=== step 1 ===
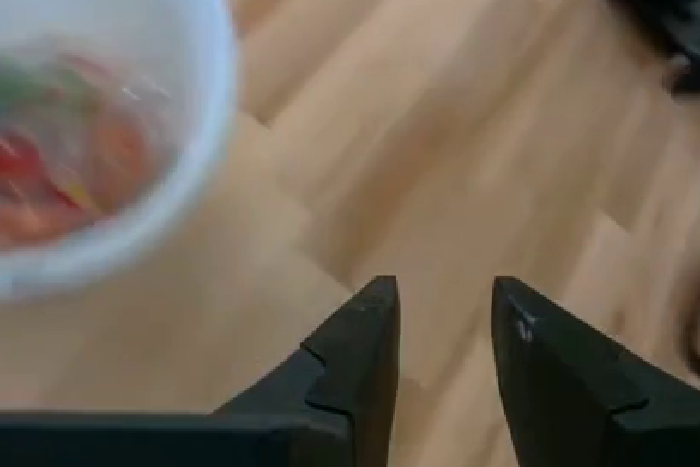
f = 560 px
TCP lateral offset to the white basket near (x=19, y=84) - left: 16.5 centimeters
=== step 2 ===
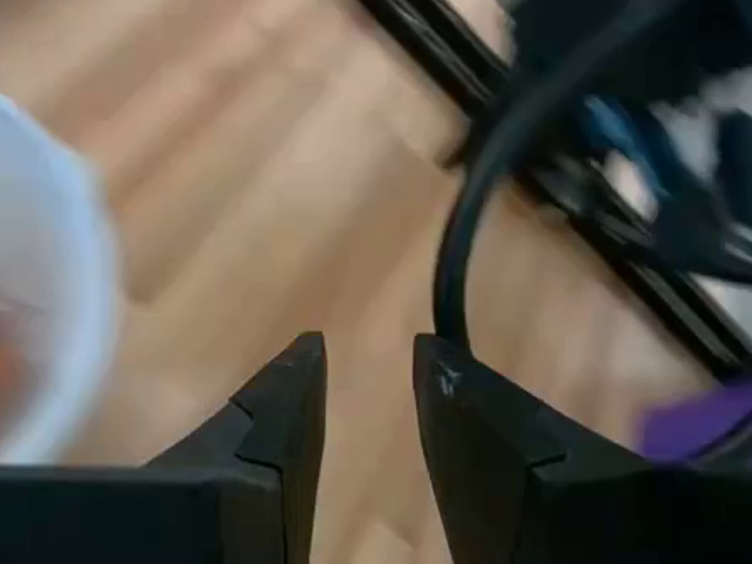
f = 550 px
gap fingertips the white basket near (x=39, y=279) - 14.9 centimeters
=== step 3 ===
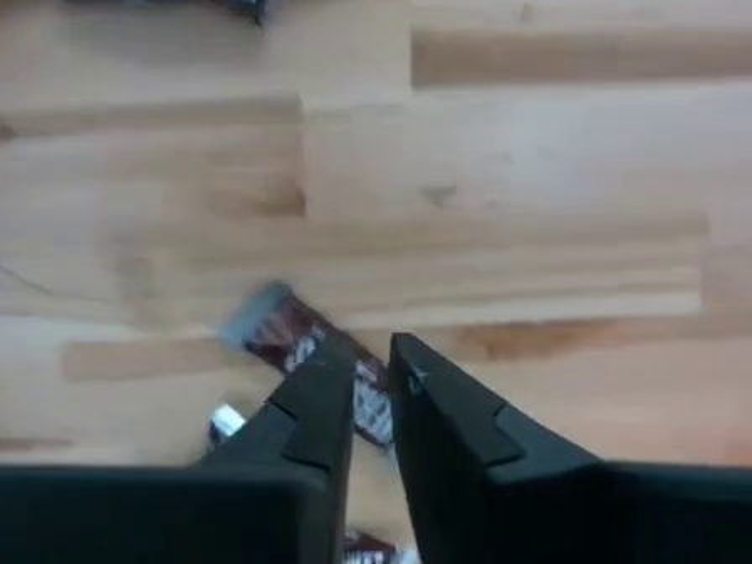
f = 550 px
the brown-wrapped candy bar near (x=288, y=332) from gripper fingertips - 10.2 centimeters
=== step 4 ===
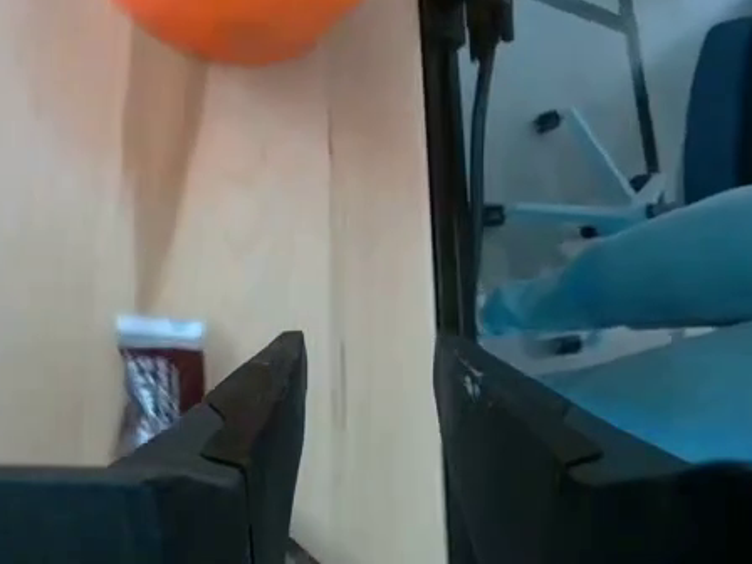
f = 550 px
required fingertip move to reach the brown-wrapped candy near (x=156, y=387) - left: 6.4 centimeters, then down: 4.0 centimeters, then forward: 5.3 centimeters
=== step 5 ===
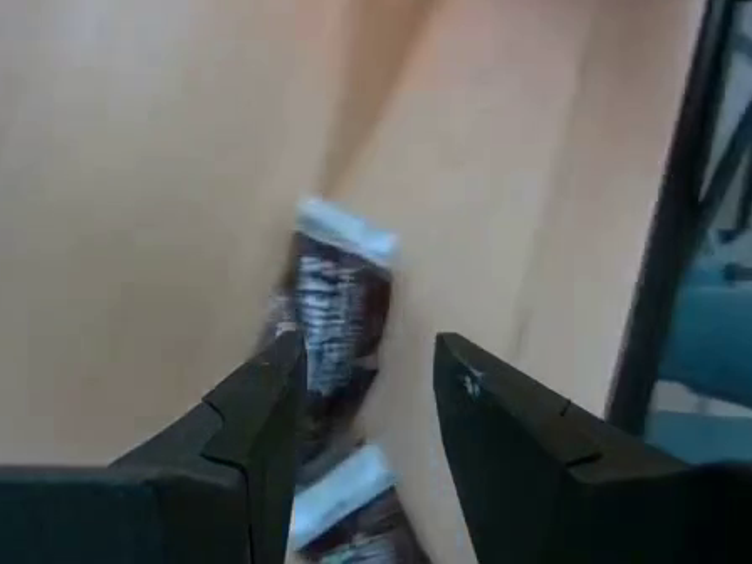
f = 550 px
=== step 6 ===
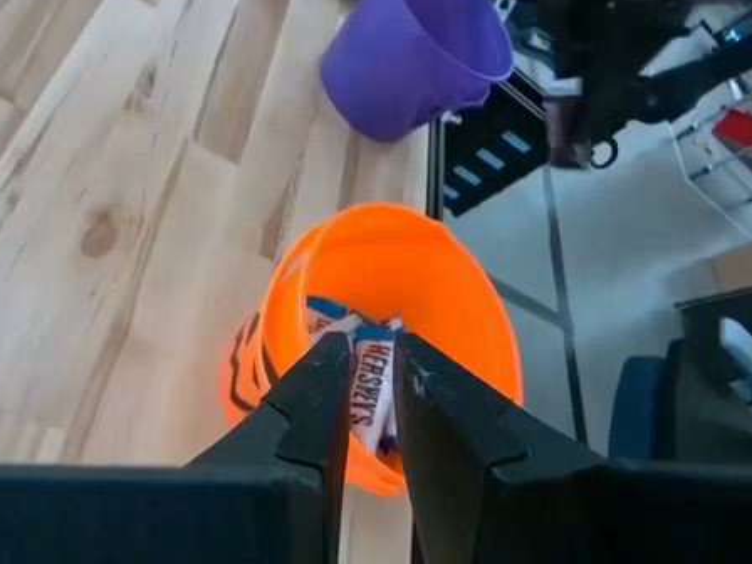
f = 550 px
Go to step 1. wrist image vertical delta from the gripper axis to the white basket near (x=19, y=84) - up: 2.6 centimeters
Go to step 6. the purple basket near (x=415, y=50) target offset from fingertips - right: 5.7 centimeters, then up: 6.9 centimeters, then forward: 35.1 centimeters
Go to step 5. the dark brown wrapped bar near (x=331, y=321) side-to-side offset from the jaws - left: 0.9 centimeters
